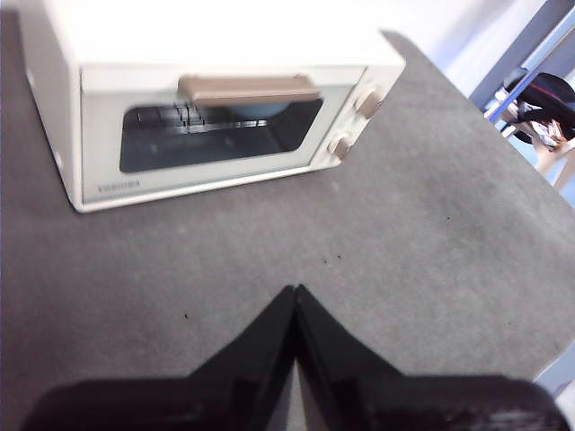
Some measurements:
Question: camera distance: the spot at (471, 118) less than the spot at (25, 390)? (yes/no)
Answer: No.

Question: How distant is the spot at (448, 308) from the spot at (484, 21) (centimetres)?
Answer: 108.6 centimetres.

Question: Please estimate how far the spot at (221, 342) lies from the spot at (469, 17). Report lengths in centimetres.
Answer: 122.3 centimetres.

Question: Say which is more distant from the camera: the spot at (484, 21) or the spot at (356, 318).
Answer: The spot at (484, 21).

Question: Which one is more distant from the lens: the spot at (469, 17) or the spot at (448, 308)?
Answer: The spot at (469, 17).

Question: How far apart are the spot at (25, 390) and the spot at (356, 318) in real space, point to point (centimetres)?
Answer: 33.2 centimetres.

